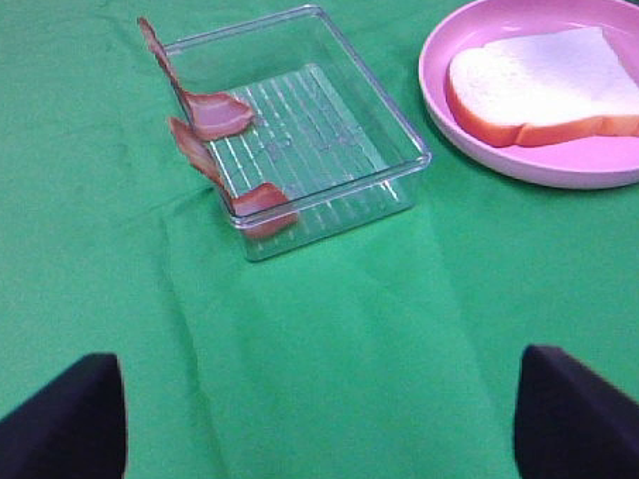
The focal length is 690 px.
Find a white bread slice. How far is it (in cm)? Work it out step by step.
Pixel: (550, 88)
Edge pixels: (446, 96), (631, 80)
Span in pixels = sqrt((631 - 446)**2 + (96 - 80)**2) = 186 px
Physical span ~ 13.2 cm
Depth = focal length * physical span / span in pixels = 690 * 13.2 / 186 = 49.0 cm
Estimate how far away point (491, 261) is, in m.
0.438
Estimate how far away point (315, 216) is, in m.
0.436
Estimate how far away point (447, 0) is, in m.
0.628
